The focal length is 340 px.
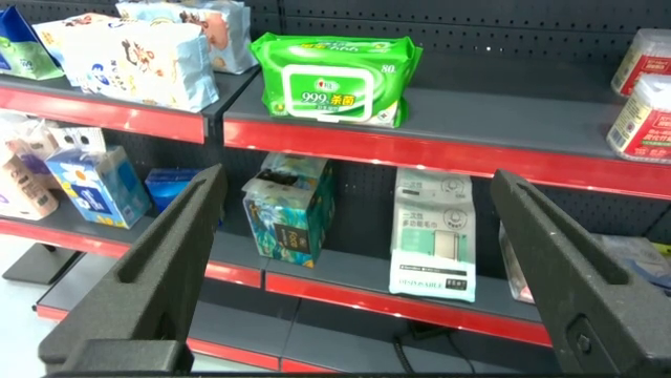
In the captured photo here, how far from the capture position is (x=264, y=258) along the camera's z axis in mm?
752

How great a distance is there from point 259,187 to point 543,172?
0.458 m

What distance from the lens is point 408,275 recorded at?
2.261ft

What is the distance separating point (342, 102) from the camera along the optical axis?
437 millimetres

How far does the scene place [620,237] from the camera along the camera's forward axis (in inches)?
30.24

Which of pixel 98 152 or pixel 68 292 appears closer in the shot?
pixel 98 152

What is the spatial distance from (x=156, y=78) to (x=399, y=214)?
1.634ft

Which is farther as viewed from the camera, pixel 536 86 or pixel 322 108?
pixel 536 86

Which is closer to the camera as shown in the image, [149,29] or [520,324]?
[149,29]

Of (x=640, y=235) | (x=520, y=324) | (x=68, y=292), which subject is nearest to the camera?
(x=520, y=324)

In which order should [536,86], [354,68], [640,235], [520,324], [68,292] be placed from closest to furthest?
[354,68]
[536,86]
[520,324]
[640,235]
[68,292]

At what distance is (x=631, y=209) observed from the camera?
0.765 metres

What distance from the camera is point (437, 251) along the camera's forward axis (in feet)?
2.296

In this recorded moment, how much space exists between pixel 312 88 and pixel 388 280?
1.462 ft

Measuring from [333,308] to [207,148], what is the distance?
1.887 ft

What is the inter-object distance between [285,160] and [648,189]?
58.4 centimetres

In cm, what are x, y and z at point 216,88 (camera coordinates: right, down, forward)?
(-17.5, -15.3, 51.0)

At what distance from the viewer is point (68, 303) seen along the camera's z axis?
99.8 cm

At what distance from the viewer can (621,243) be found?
0.753 meters

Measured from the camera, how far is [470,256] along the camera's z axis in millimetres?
694

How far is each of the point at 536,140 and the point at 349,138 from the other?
0.236 m

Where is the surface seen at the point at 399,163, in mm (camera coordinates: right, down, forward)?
(86, -39, 461)

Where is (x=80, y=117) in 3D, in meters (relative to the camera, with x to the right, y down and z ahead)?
(-0.396, -0.117, 0.535)
